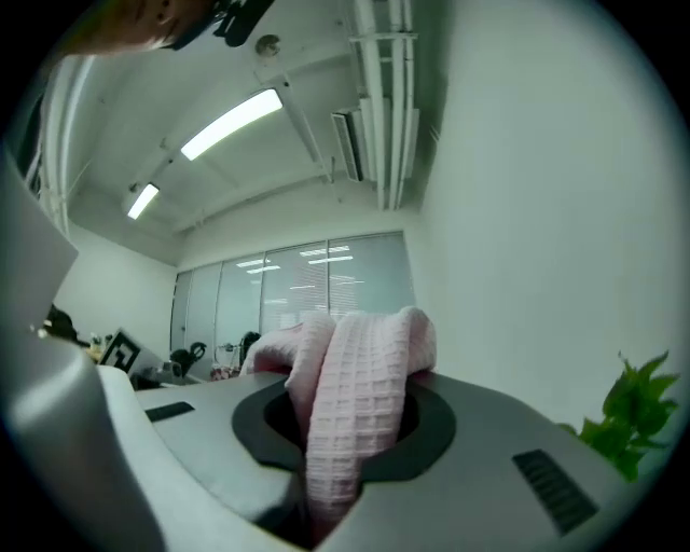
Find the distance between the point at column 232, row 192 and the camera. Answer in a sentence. That's 2.64 m.
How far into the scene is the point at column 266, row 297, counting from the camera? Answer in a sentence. That's 2.40 m.
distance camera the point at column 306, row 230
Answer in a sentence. The depth is 2.52 m.
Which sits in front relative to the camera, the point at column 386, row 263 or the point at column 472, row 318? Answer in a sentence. It looks like the point at column 472, row 318 is nearer.
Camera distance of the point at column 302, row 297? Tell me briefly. Maybe 2.28 m.
